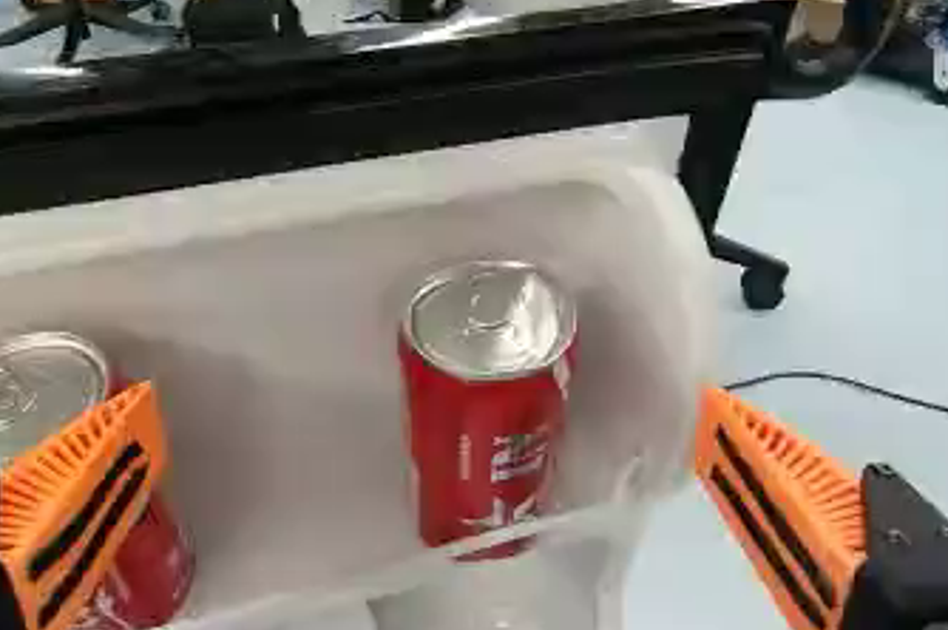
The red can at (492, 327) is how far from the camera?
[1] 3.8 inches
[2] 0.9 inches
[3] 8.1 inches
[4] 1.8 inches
3
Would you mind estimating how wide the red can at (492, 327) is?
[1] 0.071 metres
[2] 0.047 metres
2
